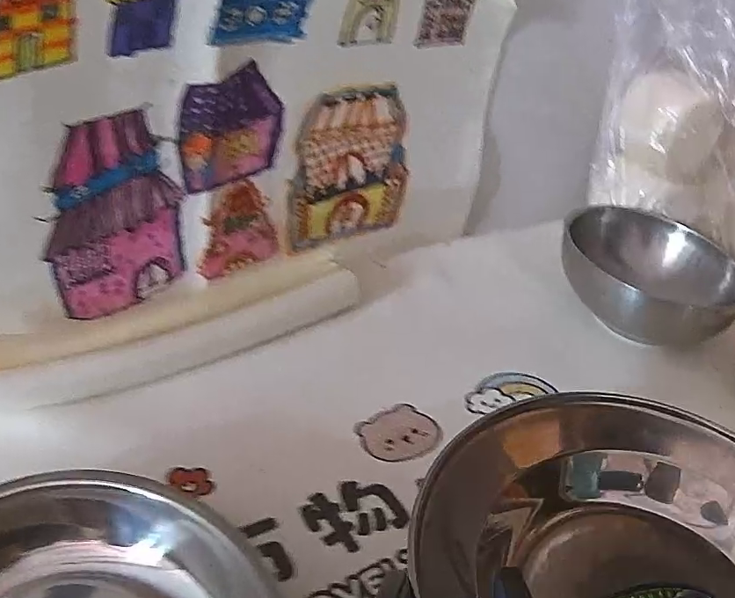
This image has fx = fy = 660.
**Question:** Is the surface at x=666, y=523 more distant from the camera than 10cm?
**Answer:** Yep

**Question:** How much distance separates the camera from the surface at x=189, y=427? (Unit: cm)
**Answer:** As far as I can tell, the surface at x=189, y=427 is 29.2cm from the camera.

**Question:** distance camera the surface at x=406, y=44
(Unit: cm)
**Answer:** The camera's distance to the surface at x=406, y=44 comes out to 36.6cm.

